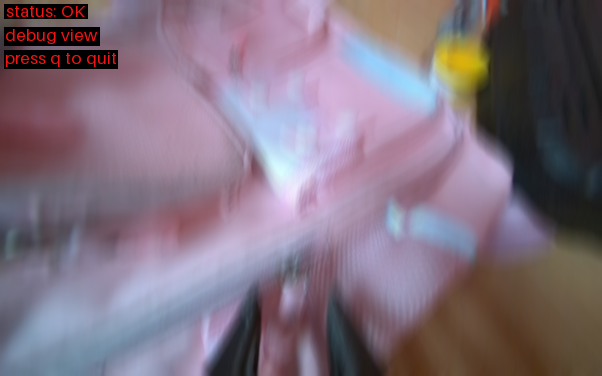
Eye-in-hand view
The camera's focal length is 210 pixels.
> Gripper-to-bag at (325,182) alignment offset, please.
0.7in to the right, then 1.5in up
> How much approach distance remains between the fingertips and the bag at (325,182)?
1.4in
